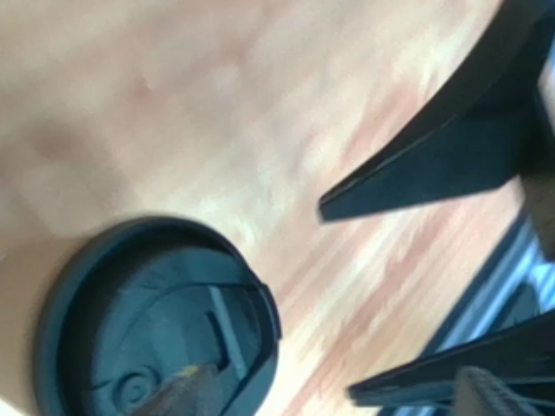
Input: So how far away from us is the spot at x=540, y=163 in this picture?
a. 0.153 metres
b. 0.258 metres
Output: b
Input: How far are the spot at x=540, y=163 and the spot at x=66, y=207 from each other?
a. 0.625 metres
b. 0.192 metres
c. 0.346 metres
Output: b
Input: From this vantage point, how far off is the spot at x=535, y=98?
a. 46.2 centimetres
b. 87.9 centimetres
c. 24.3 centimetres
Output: c
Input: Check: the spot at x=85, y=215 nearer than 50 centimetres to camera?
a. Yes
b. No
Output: a
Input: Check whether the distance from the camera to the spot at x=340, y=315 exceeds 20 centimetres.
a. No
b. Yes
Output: b
